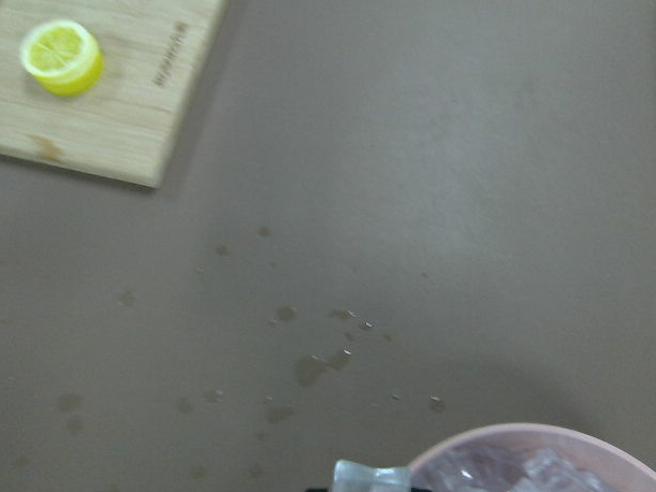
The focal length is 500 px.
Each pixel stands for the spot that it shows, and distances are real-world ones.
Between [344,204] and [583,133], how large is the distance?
217 mm

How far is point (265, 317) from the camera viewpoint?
1.242ft

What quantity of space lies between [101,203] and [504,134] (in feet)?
1.134

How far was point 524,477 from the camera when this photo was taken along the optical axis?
0.930ft

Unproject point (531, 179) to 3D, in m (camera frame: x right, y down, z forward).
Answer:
(0.170, -0.055, 0.415)

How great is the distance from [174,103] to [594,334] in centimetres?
38.3

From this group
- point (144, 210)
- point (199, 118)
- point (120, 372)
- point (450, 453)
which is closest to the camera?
point (450, 453)

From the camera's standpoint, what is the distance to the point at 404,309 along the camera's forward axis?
379 mm

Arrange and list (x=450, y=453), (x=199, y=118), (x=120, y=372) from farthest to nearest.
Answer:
(x=199, y=118)
(x=120, y=372)
(x=450, y=453)

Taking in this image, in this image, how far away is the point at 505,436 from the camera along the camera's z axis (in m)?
0.267

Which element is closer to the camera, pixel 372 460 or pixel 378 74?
pixel 372 460

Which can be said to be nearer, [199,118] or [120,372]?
[120,372]

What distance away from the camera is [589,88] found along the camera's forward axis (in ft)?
1.458

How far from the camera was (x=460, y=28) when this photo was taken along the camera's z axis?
1.536 ft

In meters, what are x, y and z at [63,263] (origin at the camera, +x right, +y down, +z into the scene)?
(-0.210, 0.014, 0.395)

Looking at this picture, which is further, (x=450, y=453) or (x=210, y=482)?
(x=210, y=482)

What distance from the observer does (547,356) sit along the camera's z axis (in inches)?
14.43

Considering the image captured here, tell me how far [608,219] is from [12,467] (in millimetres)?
485

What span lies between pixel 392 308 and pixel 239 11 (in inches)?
12.54

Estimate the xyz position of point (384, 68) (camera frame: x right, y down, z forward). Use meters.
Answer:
(0.052, -0.162, 0.454)

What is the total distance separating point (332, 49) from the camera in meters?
0.461

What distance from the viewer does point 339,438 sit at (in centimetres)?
34.9

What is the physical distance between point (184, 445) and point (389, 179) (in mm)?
257
